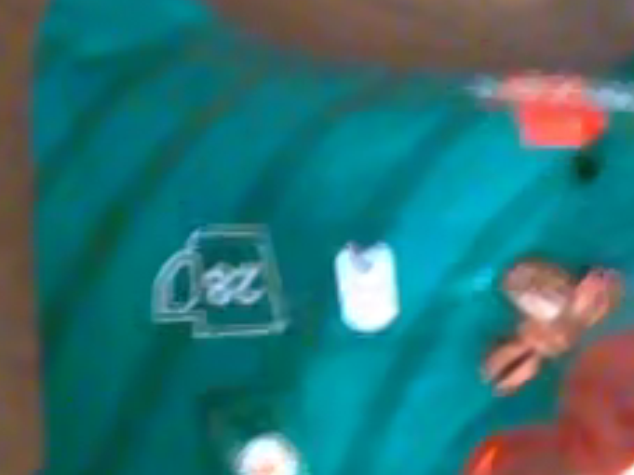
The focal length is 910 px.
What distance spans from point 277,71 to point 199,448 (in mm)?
76

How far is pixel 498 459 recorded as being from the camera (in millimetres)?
139

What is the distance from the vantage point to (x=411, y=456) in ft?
0.446

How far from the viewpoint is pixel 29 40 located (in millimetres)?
206

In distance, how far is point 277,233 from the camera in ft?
0.469

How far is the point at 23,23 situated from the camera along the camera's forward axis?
0.206 metres

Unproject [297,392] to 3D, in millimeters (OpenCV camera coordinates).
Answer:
(-3, 22, 133)

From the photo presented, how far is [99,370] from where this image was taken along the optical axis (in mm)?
127

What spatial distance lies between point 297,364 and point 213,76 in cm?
5.7

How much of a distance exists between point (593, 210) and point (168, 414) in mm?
84

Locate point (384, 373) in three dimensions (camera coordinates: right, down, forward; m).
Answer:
(0.010, 0.020, 0.140)

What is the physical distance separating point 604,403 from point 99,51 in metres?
0.105

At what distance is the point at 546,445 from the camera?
14.2 centimetres

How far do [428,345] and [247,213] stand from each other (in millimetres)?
35

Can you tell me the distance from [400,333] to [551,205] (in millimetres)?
40

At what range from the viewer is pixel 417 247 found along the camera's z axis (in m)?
0.150

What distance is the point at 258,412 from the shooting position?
130 millimetres

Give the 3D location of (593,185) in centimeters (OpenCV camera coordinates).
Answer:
(5.0, -1.0, 16.4)
